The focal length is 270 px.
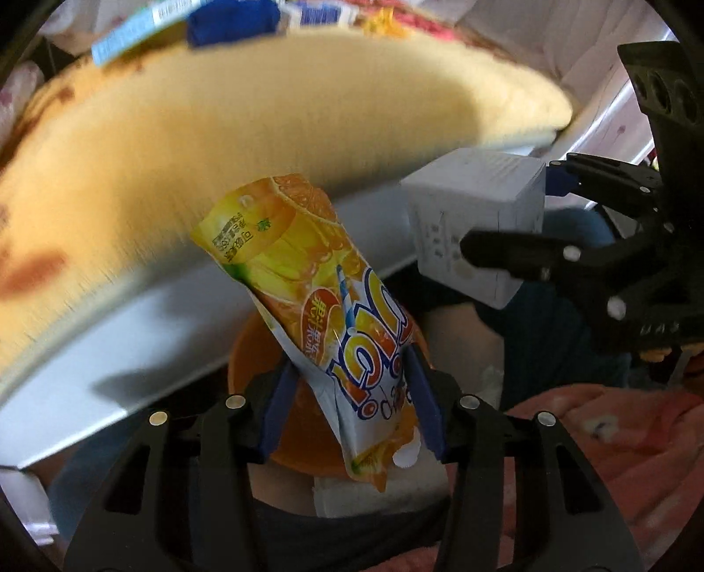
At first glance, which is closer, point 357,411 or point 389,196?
point 357,411

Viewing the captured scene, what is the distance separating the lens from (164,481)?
39 millimetres

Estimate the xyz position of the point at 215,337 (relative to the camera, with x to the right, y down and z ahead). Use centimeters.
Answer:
(-18.1, 6.7, 31.9)

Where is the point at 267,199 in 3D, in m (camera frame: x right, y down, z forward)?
(-0.029, -0.029, 0.085)

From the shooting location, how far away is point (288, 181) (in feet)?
0.305

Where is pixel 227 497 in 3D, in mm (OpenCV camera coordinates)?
(-26, 44, 38)

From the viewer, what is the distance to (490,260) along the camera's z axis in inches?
3.80

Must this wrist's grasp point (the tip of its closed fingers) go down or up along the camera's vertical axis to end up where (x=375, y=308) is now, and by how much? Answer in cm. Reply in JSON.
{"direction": "up", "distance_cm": 2.7}

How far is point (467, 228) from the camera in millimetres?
106

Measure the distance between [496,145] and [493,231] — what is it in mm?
189

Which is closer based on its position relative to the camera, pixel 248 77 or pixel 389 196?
pixel 248 77

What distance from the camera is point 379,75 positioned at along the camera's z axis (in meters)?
0.124

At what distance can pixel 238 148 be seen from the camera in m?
0.101

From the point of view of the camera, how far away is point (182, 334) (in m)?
0.255

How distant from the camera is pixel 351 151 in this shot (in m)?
0.136

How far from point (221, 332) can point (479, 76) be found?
0.402m

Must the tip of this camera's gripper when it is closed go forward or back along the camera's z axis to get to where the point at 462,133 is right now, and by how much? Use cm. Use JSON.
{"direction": "forward", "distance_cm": 4.0}

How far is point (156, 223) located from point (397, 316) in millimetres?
112

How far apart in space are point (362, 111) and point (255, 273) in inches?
4.17

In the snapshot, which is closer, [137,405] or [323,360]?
[323,360]

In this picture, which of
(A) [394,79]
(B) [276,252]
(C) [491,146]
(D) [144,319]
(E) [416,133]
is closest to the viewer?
(B) [276,252]

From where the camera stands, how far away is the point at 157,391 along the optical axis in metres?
0.347

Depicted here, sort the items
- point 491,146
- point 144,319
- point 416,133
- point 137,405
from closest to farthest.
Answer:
1. point 416,133
2. point 144,319
3. point 491,146
4. point 137,405

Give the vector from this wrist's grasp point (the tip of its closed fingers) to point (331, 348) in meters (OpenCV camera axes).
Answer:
(-0.007, -0.014, -0.043)

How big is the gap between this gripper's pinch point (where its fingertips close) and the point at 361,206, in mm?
158

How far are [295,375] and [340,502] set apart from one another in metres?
0.251

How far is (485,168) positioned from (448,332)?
1.621 feet
